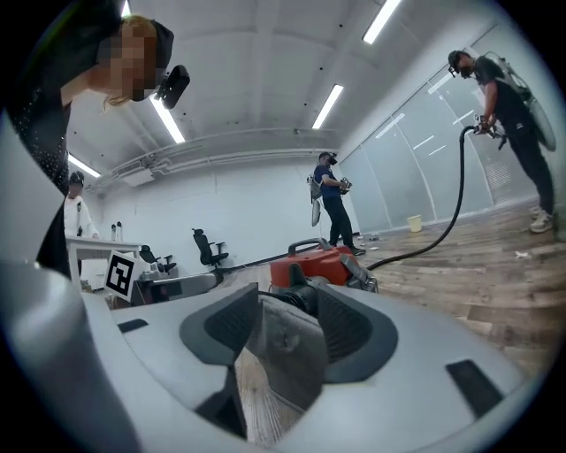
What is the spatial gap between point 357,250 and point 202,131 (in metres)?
4.765

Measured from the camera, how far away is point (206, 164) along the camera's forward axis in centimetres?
310.1

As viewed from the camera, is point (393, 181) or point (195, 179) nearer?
point (393, 181)

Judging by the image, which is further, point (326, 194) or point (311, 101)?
point (311, 101)

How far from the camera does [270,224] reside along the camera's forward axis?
3.661 m

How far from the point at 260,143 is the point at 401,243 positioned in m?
4.350

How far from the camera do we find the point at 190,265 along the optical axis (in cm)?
300.6

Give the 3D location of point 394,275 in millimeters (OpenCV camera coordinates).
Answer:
(897, 425, 862)

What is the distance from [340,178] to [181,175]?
5.111 m

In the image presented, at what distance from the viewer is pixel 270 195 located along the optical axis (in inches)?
149.75

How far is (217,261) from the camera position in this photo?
2847 mm

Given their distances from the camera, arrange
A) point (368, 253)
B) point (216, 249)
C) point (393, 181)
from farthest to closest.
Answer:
point (216, 249) > point (393, 181) > point (368, 253)

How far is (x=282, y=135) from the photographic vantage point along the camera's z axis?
3785 mm

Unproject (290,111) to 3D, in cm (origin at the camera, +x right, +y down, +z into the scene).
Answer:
(17.9, -325.4, 323.5)

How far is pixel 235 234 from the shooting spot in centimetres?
341.7

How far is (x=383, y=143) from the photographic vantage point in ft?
8.096

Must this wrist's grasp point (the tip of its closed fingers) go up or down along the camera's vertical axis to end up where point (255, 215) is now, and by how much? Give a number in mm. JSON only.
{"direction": "up", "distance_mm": 270}

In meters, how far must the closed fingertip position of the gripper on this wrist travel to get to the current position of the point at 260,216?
3.603

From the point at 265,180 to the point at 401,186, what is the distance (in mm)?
3536

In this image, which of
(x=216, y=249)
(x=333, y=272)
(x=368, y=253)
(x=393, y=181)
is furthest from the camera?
(x=216, y=249)

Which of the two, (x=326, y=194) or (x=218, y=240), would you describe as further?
(x=218, y=240)

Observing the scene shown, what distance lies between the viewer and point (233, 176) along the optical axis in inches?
145.03

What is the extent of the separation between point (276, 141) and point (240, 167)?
146.8 cm

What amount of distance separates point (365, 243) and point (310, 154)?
3069 millimetres

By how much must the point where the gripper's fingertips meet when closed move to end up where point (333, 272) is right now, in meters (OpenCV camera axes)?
(0.129, 0.067, 0.202)

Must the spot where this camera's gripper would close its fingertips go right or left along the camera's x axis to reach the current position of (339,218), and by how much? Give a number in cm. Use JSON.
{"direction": "right", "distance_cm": 82.4}

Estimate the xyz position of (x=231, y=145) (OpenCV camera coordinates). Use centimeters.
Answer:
(-161.6, -236.8, 357.6)
